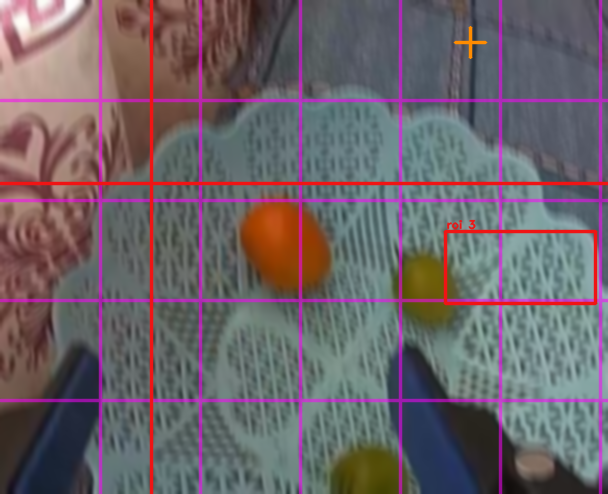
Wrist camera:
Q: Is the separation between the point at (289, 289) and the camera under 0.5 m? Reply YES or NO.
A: YES.
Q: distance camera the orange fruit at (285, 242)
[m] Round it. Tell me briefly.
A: Somewhere near 0.23 m.
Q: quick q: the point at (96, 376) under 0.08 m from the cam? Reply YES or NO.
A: NO.
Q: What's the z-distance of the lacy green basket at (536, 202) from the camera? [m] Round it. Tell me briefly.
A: Maybe 0.23 m.
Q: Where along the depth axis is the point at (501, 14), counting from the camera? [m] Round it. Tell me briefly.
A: Close to 0.38 m.
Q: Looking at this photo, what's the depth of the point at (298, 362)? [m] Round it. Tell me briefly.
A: 0.23 m or so.
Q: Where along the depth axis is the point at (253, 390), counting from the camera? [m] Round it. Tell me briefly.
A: Roughly 0.23 m from the viewpoint.
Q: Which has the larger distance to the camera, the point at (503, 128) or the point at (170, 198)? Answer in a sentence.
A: The point at (503, 128) is the farther one.
